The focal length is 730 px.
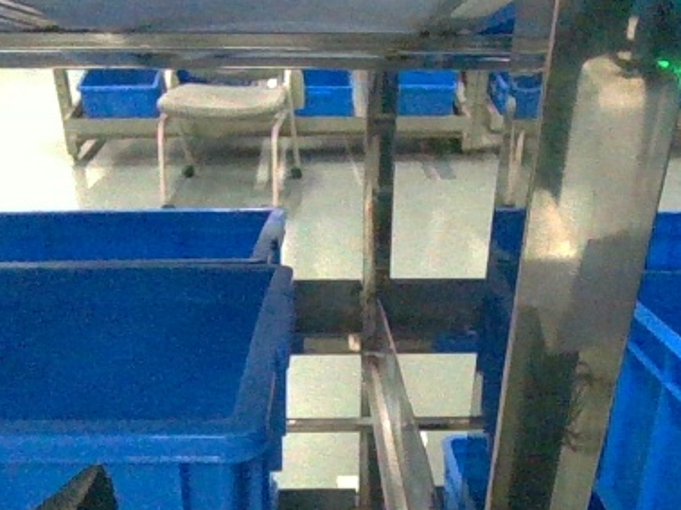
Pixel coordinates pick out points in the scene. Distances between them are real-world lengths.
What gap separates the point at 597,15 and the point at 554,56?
0.013 m

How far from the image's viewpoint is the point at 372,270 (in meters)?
1.021

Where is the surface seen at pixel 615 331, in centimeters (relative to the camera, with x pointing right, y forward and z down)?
(8.4, 22.1, 2.4)

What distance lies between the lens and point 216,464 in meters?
0.343

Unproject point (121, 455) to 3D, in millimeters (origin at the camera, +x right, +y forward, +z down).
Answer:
(-100, 324, 92)

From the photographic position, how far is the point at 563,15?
0.594 feet

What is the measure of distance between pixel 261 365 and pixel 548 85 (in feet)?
0.895

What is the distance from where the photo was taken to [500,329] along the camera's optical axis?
0.792 feet

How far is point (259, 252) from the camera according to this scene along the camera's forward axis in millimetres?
751

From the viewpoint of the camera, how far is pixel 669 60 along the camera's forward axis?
18.6 centimetres

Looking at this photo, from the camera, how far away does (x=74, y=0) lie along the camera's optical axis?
1.032 feet

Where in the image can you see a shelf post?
(584, 333)

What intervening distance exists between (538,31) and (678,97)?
0.041m

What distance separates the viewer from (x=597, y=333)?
22.1 centimetres
